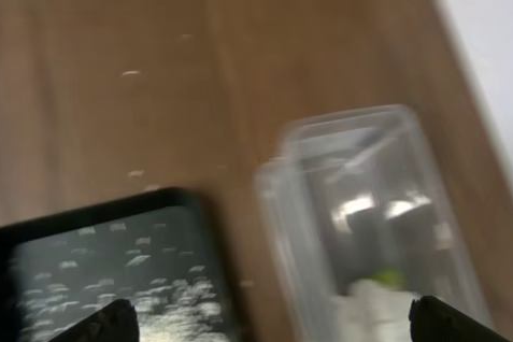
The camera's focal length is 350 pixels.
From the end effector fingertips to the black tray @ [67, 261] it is 291 mm.
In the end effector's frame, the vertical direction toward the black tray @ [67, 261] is down.
